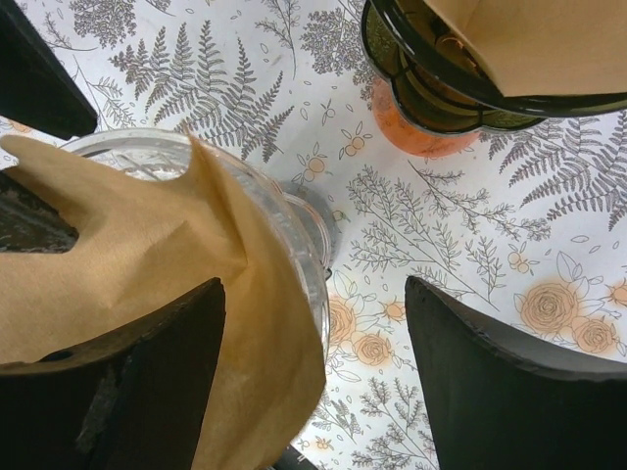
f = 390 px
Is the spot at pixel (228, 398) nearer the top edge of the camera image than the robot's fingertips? No
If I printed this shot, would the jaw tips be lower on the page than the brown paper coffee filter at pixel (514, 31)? Yes
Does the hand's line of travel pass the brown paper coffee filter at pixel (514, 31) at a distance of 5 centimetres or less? No
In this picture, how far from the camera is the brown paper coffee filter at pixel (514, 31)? 14.0 centimetres
